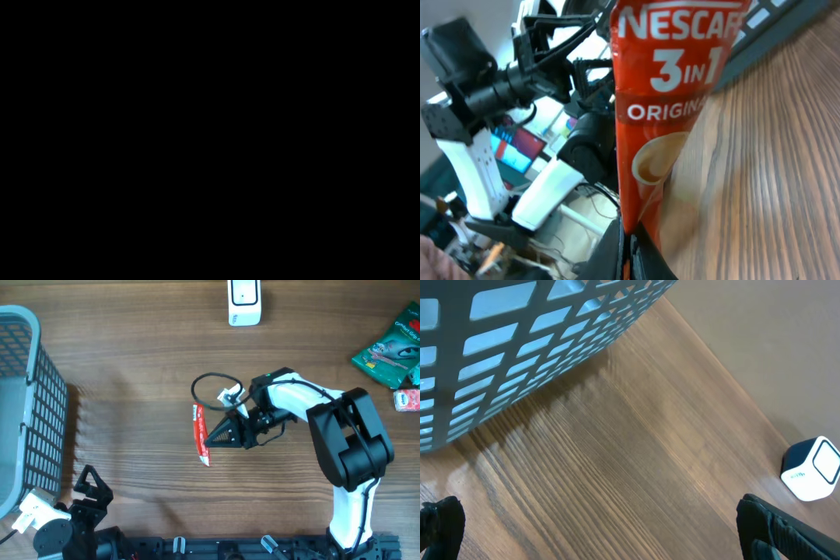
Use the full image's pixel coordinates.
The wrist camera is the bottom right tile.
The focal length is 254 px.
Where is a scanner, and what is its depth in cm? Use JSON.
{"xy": [813, 467], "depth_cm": 52.7}
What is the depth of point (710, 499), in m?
0.415
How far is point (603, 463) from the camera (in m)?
0.340
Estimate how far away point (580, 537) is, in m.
0.282
